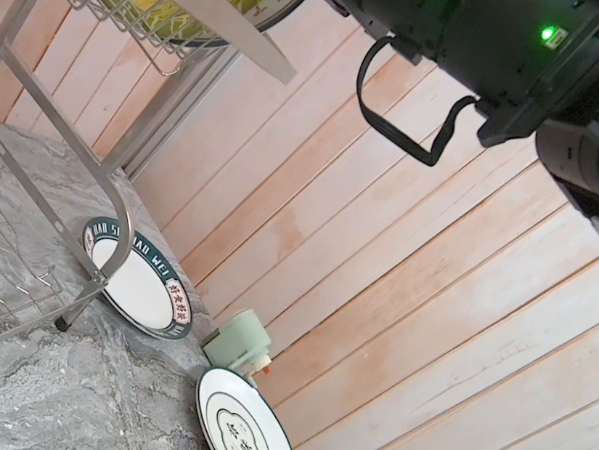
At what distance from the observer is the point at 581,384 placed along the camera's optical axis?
0.735 metres

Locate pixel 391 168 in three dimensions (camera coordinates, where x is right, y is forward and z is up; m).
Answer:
(0.129, 0.833, 0.073)

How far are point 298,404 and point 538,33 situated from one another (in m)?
0.670

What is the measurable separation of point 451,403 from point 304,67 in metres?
0.547

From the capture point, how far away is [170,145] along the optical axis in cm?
94.2

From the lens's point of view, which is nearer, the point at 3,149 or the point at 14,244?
the point at 3,149

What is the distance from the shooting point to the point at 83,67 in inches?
29.03

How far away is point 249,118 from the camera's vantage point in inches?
35.59

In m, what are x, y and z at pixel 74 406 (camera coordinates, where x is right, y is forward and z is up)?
(-0.218, 0.425, -0.164)

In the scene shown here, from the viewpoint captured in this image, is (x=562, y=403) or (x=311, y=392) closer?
(x=562, y=403)

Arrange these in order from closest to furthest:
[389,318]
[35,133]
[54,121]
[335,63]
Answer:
1. [54,121]
2. [35,133]
3. [389,318]
4. [335,63]

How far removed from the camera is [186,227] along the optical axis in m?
0.916

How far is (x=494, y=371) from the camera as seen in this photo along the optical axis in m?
0.761

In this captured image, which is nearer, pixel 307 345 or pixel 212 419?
pixel 212 419

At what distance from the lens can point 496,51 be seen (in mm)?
278

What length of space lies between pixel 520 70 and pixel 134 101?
72.5cm

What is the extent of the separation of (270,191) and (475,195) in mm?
307

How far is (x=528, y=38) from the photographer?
0.895 ft

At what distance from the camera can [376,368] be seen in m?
0.801

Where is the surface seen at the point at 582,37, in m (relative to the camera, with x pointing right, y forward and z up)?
(0.118, 0.269, 0.072)

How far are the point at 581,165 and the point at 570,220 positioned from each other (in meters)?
0.520

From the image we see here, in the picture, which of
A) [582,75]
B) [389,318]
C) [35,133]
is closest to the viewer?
[582,75]

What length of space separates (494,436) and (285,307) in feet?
1.148
